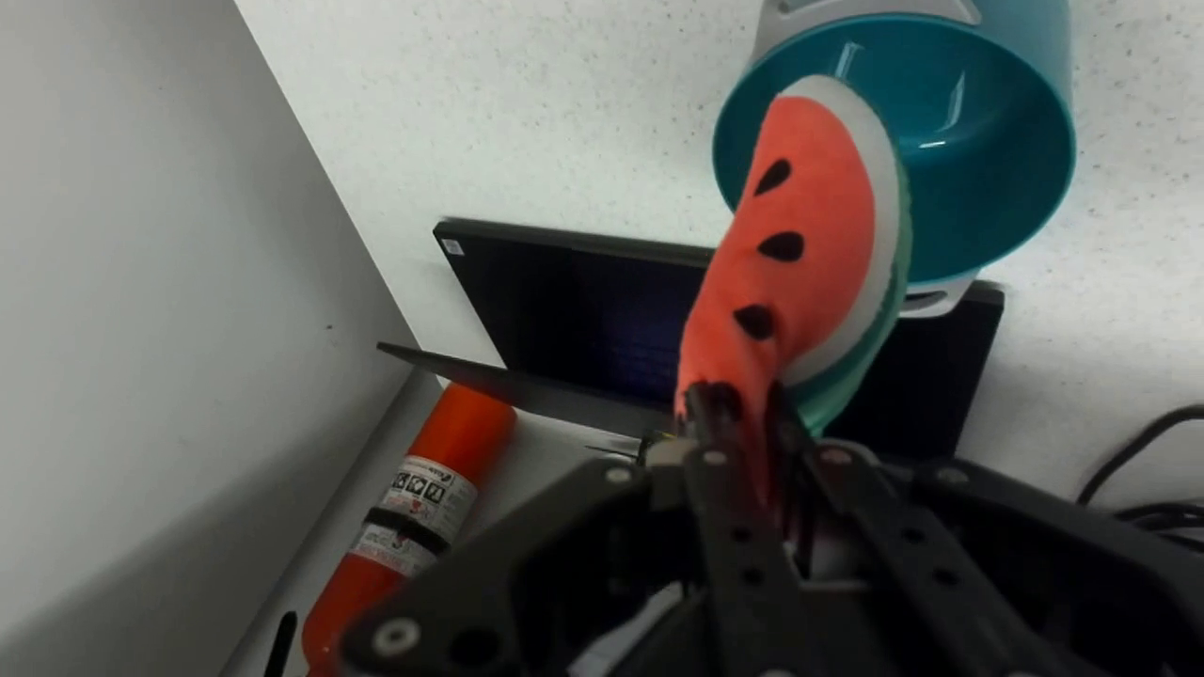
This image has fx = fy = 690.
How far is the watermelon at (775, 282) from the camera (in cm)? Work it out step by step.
Physical size ≈ 4.7 cm
Endpoints: (712, 258), (891, 326)
Apparent size = √((891 - 712)² + (326 - 258)²) = 191 px
Distance = focal length · physical size / apparent size = 690 · 4.7 / 191 = 17.0 cm
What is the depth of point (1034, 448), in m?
0.441
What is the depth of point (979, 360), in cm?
37.2
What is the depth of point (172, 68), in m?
0.460
